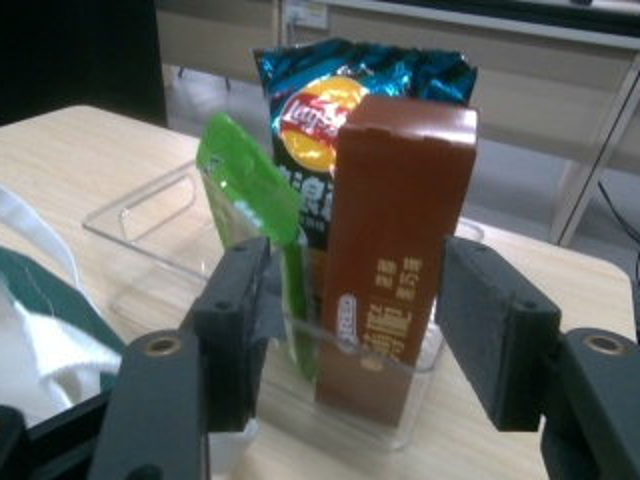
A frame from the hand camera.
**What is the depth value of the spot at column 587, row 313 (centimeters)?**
37.4 cm

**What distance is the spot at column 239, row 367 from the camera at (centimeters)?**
7.3 cm

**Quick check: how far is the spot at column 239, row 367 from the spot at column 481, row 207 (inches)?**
73.0 in

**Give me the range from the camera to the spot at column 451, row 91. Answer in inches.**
8.6 in

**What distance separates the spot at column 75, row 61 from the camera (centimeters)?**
146.2 cm

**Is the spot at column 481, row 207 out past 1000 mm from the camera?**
Yes

